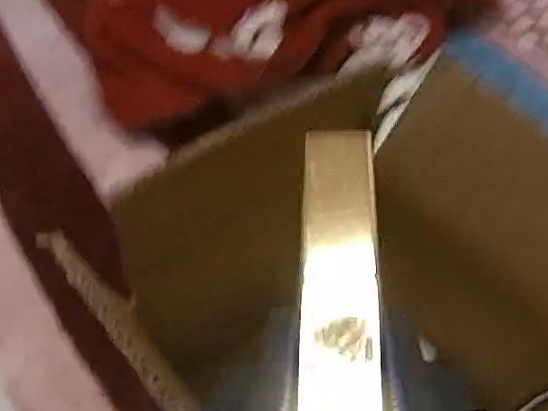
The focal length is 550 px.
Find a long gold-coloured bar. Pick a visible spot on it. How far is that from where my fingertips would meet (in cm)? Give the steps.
Where the fingertips would meet: pixel (338, 324), depth: about 13.1 cm
Long gold-coloured bar: pixel (338, 292), depth: about 11.6 cm
Forward = object depth - fingertip depth = 11.6 - 13.1 = -1.5 cm
Right of the fingertips: about 0.0 cm
Down from the fingertips: about -1.1 cm
Total distance = sqrt(forward^2 + right^2 + down^2) = sqrt((-1.5)^2 + 0.0^2 + (-1.1)^2) = 1.9 cm
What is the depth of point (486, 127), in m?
0.244
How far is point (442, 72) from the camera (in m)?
0.252
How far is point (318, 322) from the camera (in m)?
0.111
